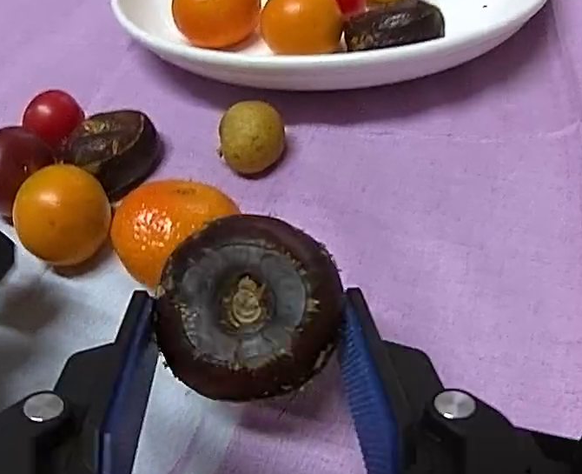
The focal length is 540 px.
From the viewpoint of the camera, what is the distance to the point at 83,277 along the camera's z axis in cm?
19.0

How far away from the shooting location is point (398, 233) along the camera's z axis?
0.601ft

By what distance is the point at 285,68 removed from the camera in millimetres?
197

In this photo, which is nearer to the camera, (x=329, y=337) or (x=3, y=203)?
(x=329, y=337)

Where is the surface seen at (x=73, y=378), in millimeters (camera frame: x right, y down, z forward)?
(-38, 26, 87)

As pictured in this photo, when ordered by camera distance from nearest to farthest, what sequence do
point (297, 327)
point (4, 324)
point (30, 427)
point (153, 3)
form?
point (30, 427) < point (297, 327) < point (4, 324) < point (153, 3)

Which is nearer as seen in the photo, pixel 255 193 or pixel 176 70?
pixel 255 193

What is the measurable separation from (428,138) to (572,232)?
0.233 feet

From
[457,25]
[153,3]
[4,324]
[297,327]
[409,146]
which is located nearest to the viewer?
[297,327]

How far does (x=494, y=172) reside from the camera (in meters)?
0.192

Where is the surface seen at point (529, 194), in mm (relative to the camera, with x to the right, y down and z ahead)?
(88, -14, 183)

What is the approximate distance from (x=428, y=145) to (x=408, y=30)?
0.160 feet

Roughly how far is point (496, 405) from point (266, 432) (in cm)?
6.5

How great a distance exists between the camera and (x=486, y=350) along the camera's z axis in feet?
0.493

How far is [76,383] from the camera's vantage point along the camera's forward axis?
3.37 inches

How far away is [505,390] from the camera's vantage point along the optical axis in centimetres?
14.1

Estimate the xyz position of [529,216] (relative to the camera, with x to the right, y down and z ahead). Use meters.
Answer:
(0.085, -0.005, 0.177)

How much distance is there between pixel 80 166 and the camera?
201mm

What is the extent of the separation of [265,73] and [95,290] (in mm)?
106

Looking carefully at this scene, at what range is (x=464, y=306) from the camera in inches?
6.34

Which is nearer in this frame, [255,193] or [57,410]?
[57,410]

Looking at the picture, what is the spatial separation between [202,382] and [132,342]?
0.018 m

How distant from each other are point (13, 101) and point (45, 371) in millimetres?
180
